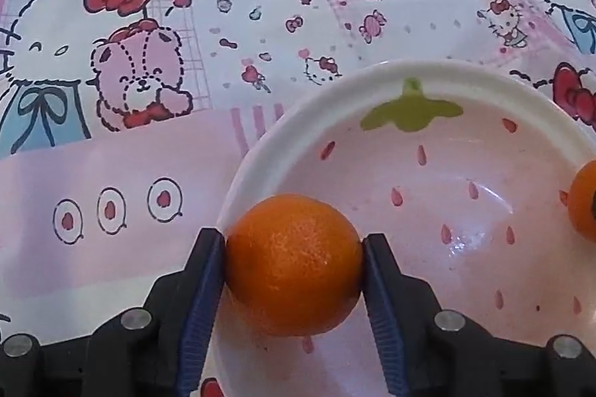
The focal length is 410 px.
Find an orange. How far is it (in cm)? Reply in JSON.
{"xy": [293, 253], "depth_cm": 10.1}
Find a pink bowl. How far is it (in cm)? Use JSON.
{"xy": [466, 194], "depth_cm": 17.8}
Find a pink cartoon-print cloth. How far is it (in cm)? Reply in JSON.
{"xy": [65, 53], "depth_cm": 17.6}
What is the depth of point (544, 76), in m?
0.19
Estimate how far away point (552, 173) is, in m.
0.17
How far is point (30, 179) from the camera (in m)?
0.15
